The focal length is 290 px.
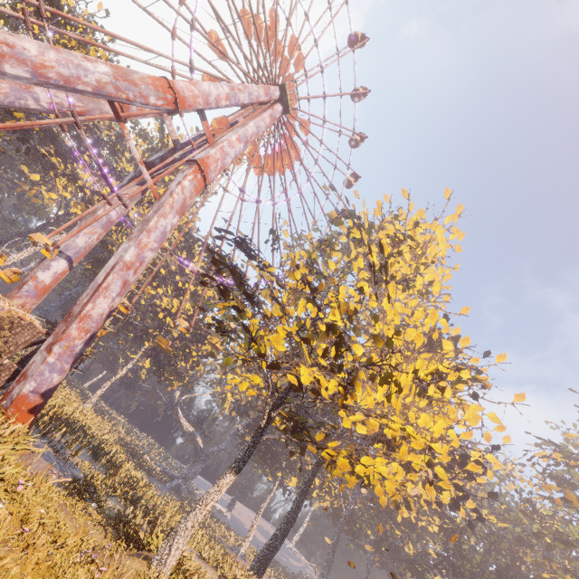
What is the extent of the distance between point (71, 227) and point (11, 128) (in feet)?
140

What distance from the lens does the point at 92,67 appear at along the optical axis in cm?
1238

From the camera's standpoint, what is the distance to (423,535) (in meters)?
51.7

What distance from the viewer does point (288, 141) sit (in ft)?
102

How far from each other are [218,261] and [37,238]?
1150cm

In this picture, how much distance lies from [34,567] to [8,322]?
1136cm

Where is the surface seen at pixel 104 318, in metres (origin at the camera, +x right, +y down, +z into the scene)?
(-9.37, 1.49, 14.66)

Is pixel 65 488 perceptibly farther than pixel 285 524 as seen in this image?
No

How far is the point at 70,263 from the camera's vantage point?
1916 cm

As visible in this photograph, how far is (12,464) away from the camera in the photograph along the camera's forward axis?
962cm

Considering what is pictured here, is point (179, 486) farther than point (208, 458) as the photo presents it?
No

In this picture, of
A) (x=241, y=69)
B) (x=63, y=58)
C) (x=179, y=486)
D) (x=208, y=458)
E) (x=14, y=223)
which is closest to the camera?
(x=63, y=58)

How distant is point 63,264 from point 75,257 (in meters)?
0.82

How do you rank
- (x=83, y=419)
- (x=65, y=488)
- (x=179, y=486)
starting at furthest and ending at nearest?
(x=179, y=486)
(x=83, y=419)
(x=65, y=488)

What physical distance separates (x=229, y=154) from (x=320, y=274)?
37.2 feet

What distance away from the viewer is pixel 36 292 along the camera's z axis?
18.1 metres

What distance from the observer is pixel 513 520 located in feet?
155

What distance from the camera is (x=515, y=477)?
56.4m

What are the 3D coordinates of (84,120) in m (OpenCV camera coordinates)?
(-10.55, -8.69, 14.91)

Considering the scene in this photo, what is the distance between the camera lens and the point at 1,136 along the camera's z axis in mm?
20766

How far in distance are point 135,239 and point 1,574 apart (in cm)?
1326

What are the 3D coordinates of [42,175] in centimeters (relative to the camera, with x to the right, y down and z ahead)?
(-3419, -1581, 4000)

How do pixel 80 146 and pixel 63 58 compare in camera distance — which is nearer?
pixel 63 58
